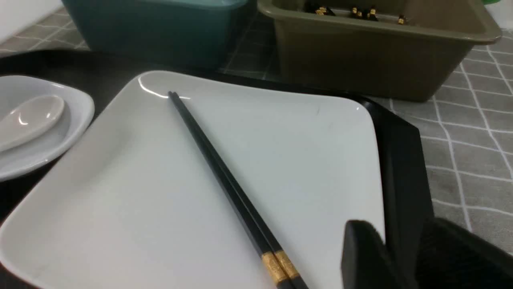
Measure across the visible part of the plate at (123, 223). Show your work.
Actual size ≈ 25.2 cm
Opposite edges: (41, 180), (380, 180)
Size in pixels = 380 - 41 = 339 px
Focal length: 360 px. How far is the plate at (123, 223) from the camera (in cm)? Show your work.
Depth = focal length · actual size / size in pixels = 360 · 25.2 / 339 = 26.8 cm
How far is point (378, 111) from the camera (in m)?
0.362
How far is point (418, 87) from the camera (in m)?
0.399
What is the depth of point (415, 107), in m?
0.410
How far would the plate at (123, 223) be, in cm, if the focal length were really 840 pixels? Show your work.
Depth = focal length · actual size / size in pixels = 840 · 25.2 / 339 = 62.4 cm
